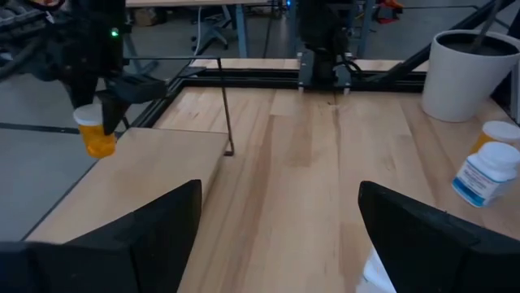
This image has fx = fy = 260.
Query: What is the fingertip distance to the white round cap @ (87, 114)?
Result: about 339 mm
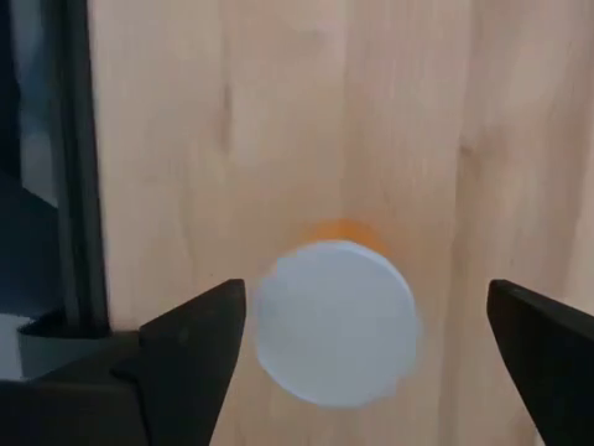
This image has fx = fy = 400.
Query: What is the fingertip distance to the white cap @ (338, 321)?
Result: about 17 mm
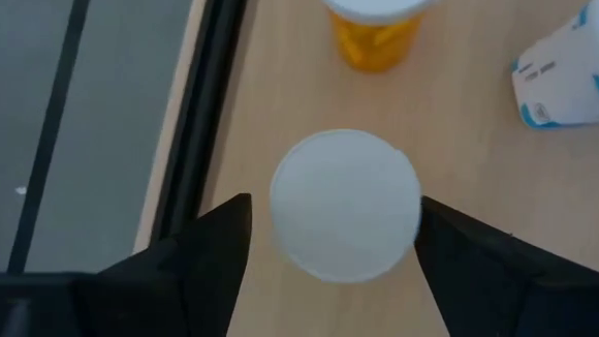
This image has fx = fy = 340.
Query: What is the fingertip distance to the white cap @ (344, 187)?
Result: about 20 mm
